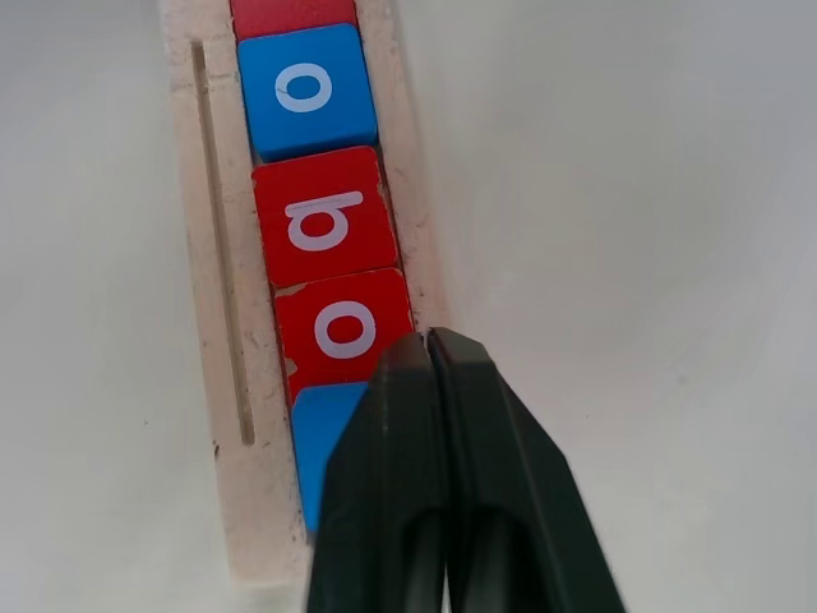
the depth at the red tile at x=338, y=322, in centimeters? ~10.8 centimeters
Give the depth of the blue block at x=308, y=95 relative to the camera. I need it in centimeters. ~11.8 centimeters
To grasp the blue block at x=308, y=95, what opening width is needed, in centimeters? ~2.9 centimeters
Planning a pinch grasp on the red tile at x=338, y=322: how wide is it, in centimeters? ~2.8 centimeters
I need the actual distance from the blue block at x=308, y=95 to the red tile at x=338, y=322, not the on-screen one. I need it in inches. ~2.2 inches
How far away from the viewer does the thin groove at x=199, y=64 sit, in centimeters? ~12.6 centimeters
